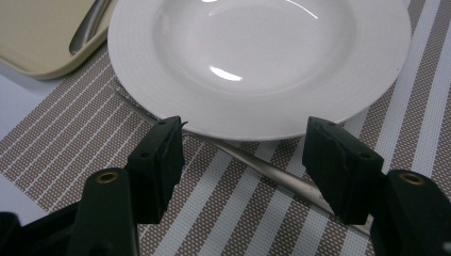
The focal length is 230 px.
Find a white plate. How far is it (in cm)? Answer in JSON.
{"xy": [255, 64], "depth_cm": 18.4}
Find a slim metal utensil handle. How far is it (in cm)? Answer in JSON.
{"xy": [277, 173], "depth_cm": 14.8}
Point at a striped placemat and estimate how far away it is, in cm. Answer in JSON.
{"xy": [68, 139], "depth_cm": 17.4}
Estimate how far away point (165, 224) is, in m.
0.14
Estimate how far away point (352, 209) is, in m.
0.07
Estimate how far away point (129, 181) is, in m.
0.07
